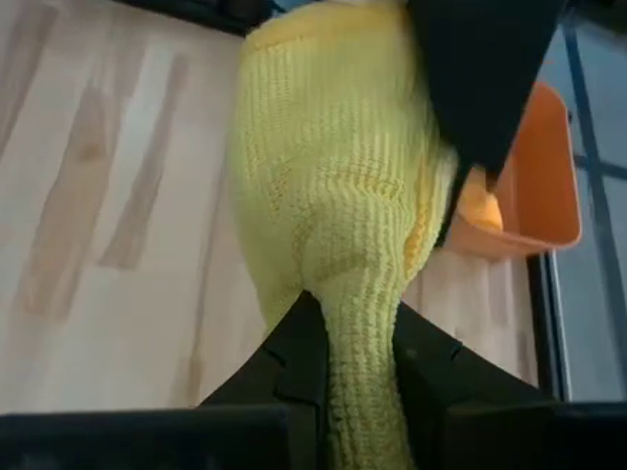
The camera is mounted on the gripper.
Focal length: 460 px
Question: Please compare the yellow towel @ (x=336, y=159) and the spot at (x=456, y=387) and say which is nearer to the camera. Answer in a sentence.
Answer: That would be the spot at (x=456, y=387).

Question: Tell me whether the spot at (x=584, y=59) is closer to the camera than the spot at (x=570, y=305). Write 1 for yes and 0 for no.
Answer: 0

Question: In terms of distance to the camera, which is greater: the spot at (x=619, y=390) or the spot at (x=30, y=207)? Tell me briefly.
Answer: Looks like the spot at (x=619, y=390).

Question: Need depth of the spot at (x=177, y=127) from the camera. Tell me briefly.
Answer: Looks like 45.5 centimeters.

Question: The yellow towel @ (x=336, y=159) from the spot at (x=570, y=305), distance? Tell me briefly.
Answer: Around 183.3 centimeters.

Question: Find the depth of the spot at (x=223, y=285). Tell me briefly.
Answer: Looks like 41.7 centimeters.

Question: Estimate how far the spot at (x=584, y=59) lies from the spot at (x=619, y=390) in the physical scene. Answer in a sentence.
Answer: It comes to 150.5 centimeters.

